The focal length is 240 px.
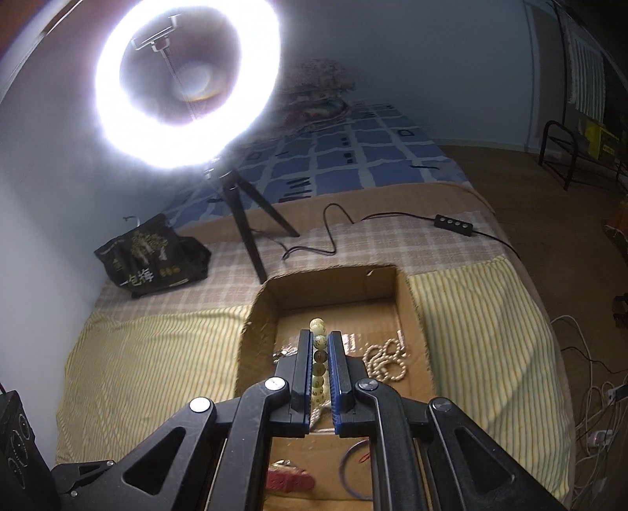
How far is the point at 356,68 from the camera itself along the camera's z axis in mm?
1016

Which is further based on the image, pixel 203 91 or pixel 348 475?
pixel 203 91

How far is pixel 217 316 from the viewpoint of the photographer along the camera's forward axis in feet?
1.132

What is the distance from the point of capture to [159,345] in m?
0.334

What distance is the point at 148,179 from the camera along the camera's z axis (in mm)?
697

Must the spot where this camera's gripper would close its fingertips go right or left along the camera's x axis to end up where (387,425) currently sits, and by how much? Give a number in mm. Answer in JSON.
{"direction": "right", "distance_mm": 20}

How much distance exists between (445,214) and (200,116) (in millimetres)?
421

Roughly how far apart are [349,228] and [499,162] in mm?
1468

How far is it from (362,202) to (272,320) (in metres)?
0.296

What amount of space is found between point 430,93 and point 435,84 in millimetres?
80

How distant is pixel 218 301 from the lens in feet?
1.212

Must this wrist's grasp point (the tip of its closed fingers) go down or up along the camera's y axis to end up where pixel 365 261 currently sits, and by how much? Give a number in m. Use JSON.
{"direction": "up", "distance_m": 0.054}

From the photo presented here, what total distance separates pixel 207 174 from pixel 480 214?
465mm

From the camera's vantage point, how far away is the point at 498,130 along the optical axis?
113.5 centimetres

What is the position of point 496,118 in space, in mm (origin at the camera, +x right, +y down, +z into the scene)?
(1273, -1090, 1071)

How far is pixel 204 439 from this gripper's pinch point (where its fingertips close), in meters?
0.085

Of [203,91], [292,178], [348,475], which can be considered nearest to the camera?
[348,475]

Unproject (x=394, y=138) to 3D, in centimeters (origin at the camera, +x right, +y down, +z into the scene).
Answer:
(27.8, -47.5, 72.5)

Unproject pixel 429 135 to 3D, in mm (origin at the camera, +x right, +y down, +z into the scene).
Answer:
(762, -922, 1296)

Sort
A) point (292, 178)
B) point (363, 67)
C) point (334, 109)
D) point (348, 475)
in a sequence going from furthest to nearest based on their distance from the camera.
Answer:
point (363, 67)
point (334, 109)
point (292, 178)
point (348, 475)

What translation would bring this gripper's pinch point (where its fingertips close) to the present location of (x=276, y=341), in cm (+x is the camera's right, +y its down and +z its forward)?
(-5.1, 5.0, 16.5)

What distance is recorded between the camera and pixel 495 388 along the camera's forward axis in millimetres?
189

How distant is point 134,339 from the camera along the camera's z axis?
1.159 ft

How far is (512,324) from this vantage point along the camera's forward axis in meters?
0.226

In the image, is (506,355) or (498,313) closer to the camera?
(506,355)

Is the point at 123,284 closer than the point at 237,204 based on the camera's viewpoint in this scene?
No

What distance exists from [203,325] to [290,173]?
50.8cm
